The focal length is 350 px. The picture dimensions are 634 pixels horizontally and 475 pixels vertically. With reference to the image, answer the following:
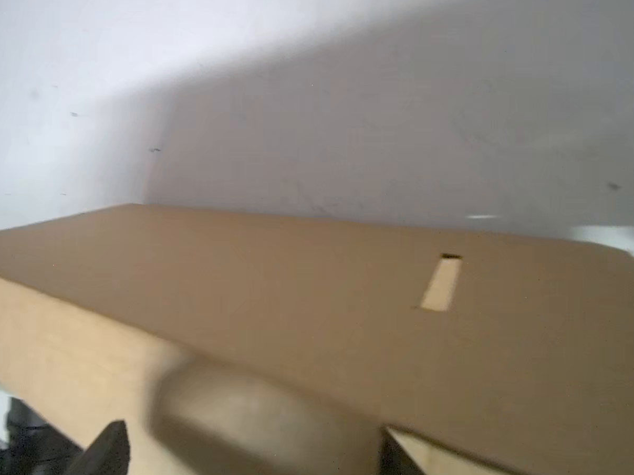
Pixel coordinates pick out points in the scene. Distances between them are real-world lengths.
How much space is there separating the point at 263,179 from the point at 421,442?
21.6cm

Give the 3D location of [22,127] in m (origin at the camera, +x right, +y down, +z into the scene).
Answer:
(-0.400, -0.142, 0.411)

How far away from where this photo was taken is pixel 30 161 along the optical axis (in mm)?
408

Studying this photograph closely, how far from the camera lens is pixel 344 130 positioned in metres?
0.243

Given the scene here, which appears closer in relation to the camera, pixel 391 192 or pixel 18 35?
pixel 391 192

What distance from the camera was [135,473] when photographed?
0.357ft

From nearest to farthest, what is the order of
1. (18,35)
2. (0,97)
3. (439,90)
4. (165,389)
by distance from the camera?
(165,389) < (439,90) < (18,35) < (0,97)

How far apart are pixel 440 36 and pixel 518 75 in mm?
45

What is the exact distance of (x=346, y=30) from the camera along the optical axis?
0.782ft

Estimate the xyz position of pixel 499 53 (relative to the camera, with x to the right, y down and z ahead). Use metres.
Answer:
(0.092, -0.090, 0.210)

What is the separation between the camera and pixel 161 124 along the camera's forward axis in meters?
0.308

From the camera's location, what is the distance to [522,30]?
8.10 inches

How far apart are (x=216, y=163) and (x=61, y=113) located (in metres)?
0.252

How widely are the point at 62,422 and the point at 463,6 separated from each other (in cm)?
27.4

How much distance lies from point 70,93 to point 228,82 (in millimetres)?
235

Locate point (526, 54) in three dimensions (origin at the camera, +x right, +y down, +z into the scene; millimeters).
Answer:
(102, -86, 206)

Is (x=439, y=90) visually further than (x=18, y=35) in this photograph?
No

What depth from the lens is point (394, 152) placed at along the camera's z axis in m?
0.232

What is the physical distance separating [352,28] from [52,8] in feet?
1.260

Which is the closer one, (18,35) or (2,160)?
(18,35)

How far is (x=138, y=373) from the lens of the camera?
0.103m

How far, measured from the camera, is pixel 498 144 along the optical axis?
21.3 centimetres

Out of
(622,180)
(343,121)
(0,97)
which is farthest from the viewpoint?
(0,97)
